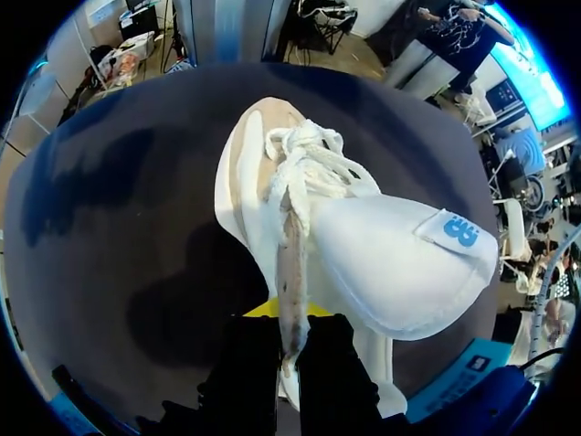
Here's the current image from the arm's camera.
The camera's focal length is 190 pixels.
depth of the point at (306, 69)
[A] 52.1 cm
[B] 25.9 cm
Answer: B
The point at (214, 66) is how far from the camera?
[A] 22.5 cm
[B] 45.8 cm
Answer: A
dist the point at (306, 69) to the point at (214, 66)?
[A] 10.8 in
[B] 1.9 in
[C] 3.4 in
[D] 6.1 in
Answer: D
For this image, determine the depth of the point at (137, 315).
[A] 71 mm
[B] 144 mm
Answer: B
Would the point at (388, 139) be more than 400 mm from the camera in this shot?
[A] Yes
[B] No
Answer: B
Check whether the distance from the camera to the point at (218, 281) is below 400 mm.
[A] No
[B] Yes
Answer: B
